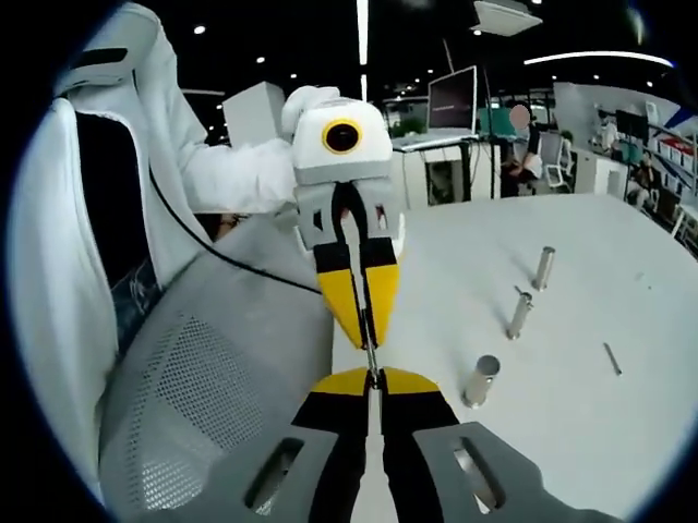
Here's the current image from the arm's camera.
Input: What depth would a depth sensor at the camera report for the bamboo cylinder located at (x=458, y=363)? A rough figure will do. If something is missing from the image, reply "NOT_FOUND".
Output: NOT_FOUND
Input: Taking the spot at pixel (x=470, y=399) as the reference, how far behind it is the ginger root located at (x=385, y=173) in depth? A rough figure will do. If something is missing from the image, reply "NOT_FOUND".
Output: NOT_FOUND
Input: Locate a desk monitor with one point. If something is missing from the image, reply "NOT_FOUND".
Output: (x=453, y=100)
